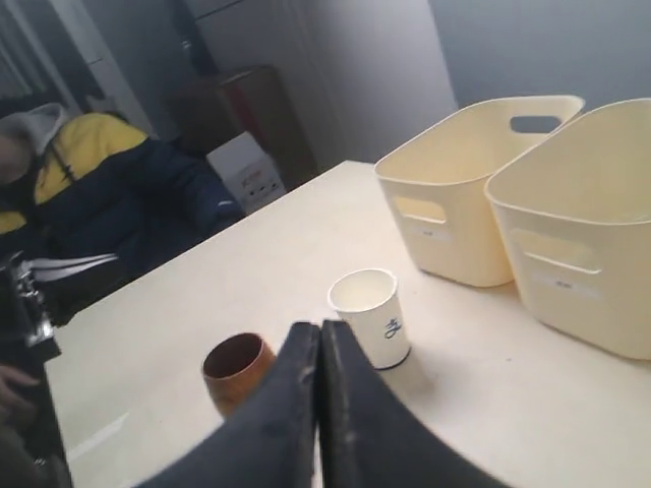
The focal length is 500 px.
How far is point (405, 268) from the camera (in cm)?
67.3
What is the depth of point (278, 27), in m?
1.942
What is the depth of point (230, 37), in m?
2.343
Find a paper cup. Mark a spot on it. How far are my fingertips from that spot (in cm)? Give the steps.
Where the fingertips would meet: pixel (321, 355), depth ≈ 12.0 cm
Paper cup: pixel (372, 318), depth ≈ 47.5 cm
Ahead = object depth − fingertip depth = 47.5 − 12.0 = 35.5 cm
Right of the fingertips ≈ 4.7 cm
Down from the fingertips ≈ 5.9 cm
Total distance = √(ahead² + right² + down²) = √(35.5² + 4.7² + 5.9²) = 36.3 cm
